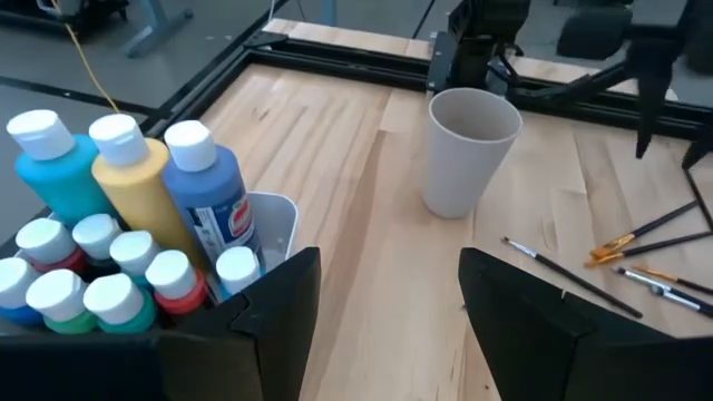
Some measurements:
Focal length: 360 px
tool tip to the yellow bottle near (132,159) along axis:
5.2 inches.
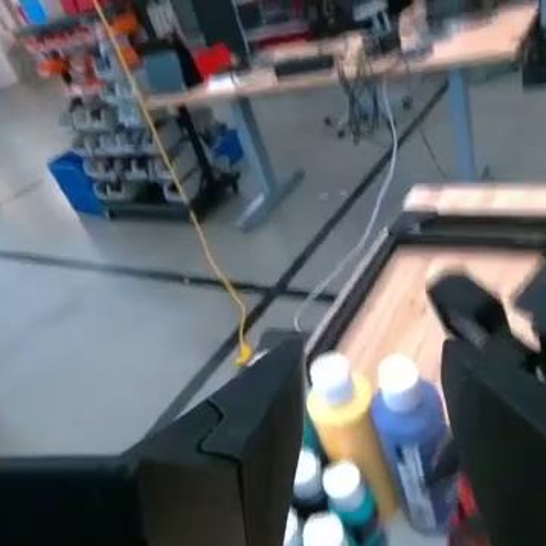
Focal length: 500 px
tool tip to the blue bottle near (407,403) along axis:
7.1 inches.
